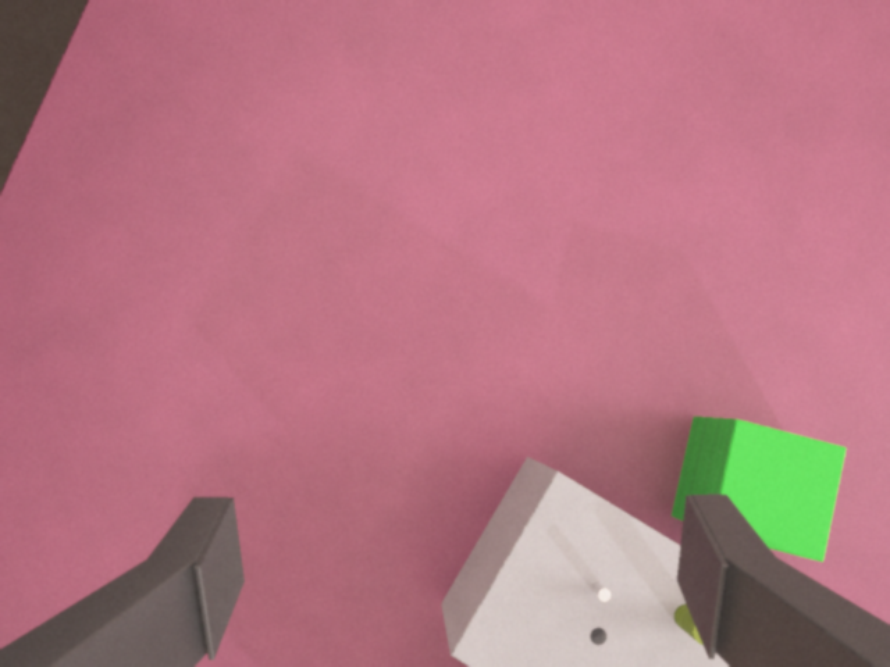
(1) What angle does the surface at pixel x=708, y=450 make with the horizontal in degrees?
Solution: 90 deg.
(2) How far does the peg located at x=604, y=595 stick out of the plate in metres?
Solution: 0.011 m.
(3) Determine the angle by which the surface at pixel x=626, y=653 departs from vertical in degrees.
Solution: 90 deg.
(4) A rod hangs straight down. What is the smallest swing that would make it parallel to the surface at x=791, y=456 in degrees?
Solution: 90 deg.
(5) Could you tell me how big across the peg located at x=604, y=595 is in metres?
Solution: 0.005 m.
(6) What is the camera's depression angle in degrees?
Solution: 84 deg.
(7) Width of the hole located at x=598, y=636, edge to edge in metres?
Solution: 0.007 m.
